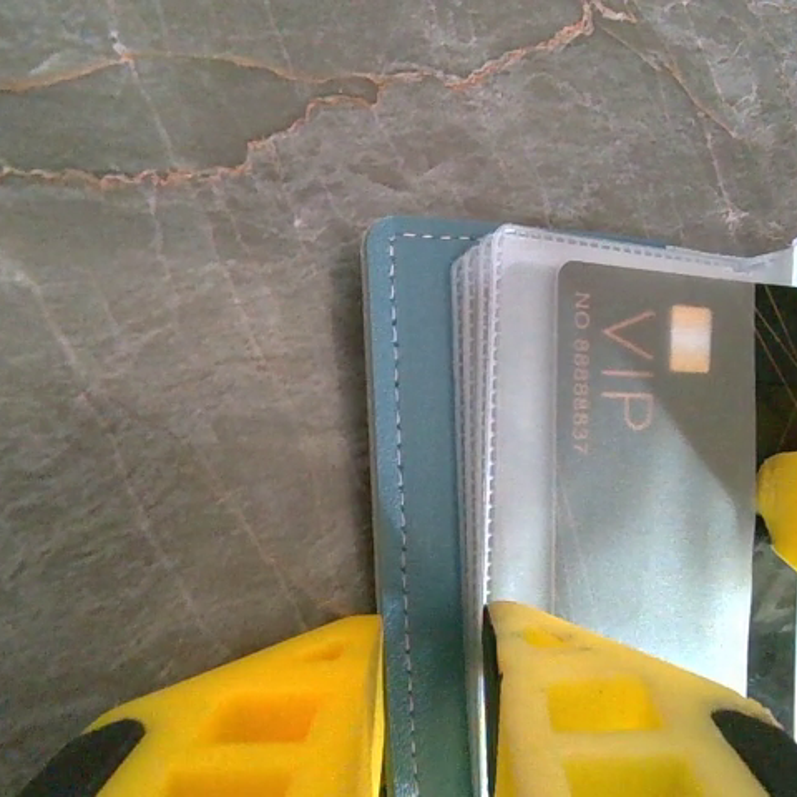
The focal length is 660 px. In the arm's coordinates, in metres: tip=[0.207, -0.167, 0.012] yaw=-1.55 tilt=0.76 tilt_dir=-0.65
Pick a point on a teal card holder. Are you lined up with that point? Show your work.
Teal card holder: pixel (407, 498)
Going straight down, the gripper lands at: (443, 641)
Offset right in the picture ≈ -0.007 m
Offset up in the picture ≈ 0.020 m
Picture right, in the arm's axes = (cos(yaw), sin(yaw)) = (cos(-1.55), sin(-1.55)) = (0.021, -1.000)
Picture up, in the arm's axes = (-sin(yaw), cos(yaw)) = (1.000, 0.021)
Move = offset right × picture right + offset up × picture up = -0.007 × (0.021, -1.000) + 0.020 × (1.000, 0.021) = (0.020, 0.007) m
Target = tip + move = (0.207, -0.167) + (0.020, 0.007) = (0.227, -0.160) m
Length of the move = √(0.020² + 0.007²) = 0.021 m
Lined up (within 0.02 m)? 0.021 ≥ 0.02, so no
